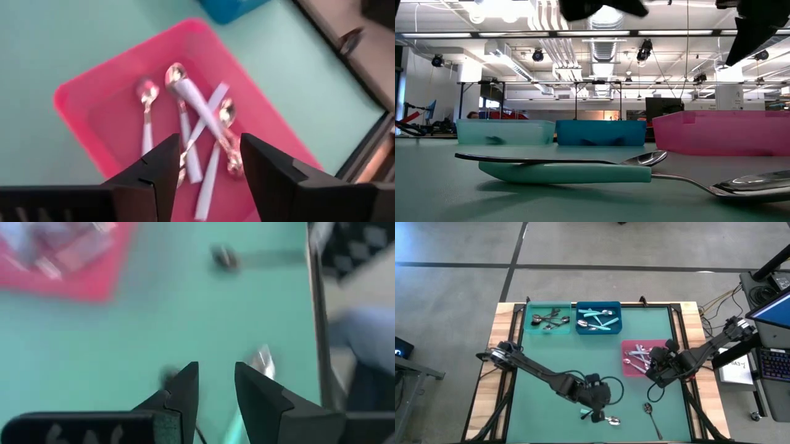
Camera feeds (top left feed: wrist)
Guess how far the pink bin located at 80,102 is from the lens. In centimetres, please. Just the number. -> 22.5
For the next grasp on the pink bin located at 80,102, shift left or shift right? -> left
